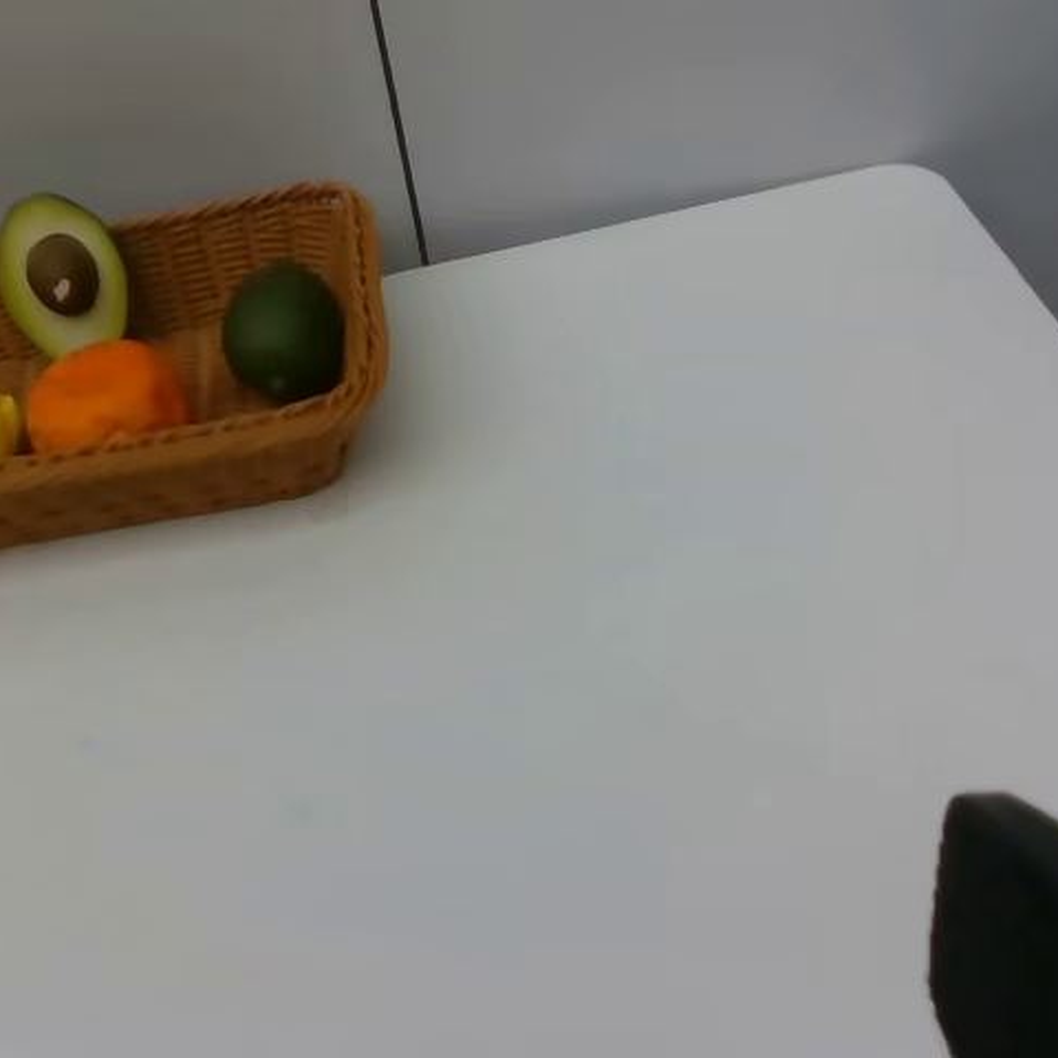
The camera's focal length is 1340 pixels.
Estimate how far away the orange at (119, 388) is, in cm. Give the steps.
Actual size ≈ 7.1 cm
Edges: (25, 411), (180, 374)
Size in the image = sqrt((180 - 25)^2 + (411 - 374)^2) = 159 px
Distance from the camera = focal length * actual size / size in the image = 1340 * 7.1 / 159 = 59.8 cm
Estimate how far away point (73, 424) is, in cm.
59.3
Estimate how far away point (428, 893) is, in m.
0.457
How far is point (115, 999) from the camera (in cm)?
45.0
